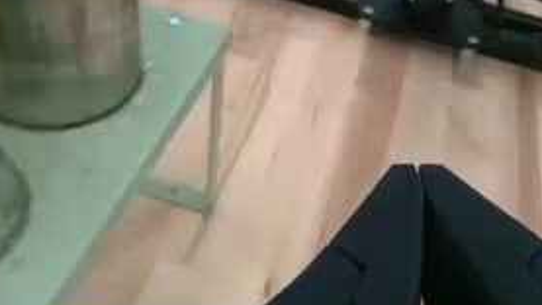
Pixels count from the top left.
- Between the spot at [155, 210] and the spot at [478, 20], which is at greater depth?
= spot at [478, 20]
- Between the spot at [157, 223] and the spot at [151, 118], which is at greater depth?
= spot at [157, 223]
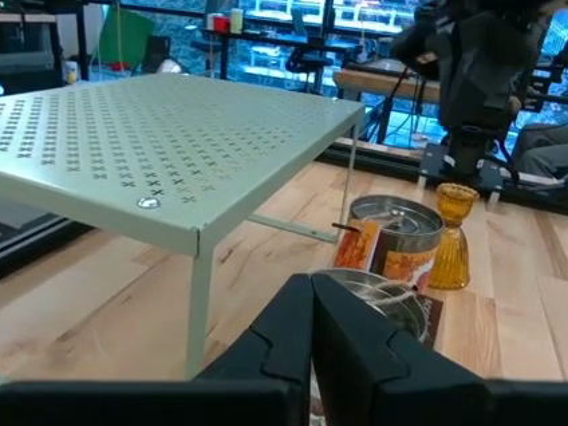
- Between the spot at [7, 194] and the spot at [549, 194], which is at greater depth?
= spot at [549, 194]
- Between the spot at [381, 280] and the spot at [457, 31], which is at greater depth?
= spot at [457, 31]
